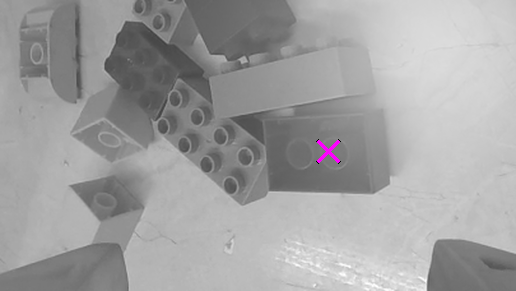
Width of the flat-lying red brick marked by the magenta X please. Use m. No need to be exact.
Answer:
0.03
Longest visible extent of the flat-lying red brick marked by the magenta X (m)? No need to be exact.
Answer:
0.05
